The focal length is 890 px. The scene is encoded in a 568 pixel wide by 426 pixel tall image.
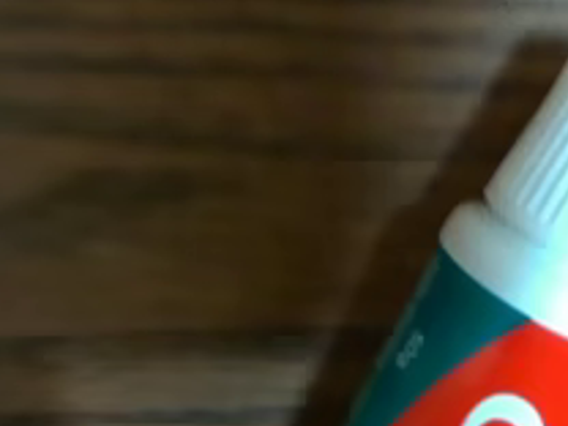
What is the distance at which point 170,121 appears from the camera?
97 mm

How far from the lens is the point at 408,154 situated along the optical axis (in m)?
0.093

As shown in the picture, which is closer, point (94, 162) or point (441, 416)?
point (441, 416)

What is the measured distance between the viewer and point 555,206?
0.238 feet

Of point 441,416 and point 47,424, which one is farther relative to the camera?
point 47,424

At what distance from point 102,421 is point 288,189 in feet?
0.114

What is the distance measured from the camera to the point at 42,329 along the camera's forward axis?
0.104 meters

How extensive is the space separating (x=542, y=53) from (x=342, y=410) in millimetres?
45

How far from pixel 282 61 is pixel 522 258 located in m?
0.034

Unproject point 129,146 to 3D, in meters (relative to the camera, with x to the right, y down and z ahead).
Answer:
(-0.015, -0.007, 0.099)

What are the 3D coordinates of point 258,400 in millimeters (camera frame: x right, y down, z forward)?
(-3, 21, 101)

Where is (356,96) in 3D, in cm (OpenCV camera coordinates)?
(0.8, -1.2, 9.3)

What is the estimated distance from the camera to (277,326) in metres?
0.099

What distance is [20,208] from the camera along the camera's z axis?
0.336 ft

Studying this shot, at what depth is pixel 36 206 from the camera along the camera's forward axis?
102 millimetres

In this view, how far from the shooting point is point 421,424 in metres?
0.076

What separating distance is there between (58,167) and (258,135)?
0.070 feet

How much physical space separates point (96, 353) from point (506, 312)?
5.0cm

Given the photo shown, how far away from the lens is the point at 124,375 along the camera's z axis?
0.104m

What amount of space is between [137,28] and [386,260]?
0.034 meters
